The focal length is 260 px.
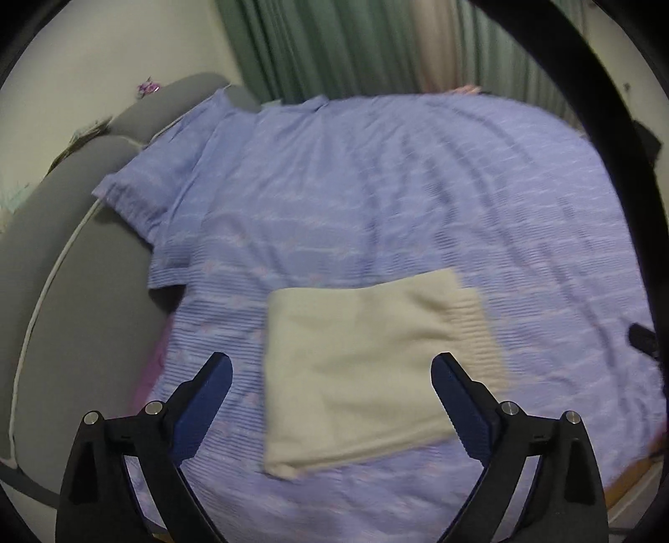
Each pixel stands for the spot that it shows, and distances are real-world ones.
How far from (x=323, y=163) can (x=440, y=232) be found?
0.300 m

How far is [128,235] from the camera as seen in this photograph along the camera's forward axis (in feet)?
1.396

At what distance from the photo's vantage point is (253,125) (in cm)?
61.4

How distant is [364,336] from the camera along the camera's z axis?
1.029ft

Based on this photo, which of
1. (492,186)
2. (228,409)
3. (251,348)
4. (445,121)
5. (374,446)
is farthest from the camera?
(445,121)

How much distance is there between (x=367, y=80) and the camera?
154.5 cm

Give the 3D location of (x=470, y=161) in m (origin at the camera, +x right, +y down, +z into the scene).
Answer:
(0.369, -0.323, 0.548)

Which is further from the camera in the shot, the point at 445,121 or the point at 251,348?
the point at 445,121

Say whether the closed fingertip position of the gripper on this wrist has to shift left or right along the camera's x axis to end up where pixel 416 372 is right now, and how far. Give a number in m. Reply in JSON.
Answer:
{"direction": "right", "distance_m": 0.102}

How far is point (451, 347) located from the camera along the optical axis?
0.278m

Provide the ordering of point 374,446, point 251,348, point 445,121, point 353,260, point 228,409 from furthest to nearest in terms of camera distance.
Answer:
1. point 445,121
2. point 353,260
3. point 251,348
4. point 228,409
5. point 374,446

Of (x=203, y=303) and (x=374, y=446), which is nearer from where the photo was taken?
(x=374, y=446)

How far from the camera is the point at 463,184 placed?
0.499 meters

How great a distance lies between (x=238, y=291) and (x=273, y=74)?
1987mm

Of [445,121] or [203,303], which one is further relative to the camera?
[445,121]

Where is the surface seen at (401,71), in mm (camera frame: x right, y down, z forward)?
(558, -1673, 1446)

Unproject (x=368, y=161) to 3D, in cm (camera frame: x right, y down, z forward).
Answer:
(9.8, -31.7, 61.0)

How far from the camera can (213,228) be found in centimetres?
39.5

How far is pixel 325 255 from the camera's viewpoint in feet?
1.378

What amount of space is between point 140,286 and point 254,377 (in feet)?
1.079

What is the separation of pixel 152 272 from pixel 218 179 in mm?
245

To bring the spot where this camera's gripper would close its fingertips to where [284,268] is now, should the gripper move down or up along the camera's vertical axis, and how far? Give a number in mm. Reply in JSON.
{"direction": "up", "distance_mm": 58}

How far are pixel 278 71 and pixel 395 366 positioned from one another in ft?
6.995

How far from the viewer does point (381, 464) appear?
0.260 metres

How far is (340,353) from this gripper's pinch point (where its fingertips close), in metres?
0.186

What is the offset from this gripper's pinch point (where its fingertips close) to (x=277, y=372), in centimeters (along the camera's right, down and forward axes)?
(-6.5, 7.3, 16.2)

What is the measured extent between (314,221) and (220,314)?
0.221 m
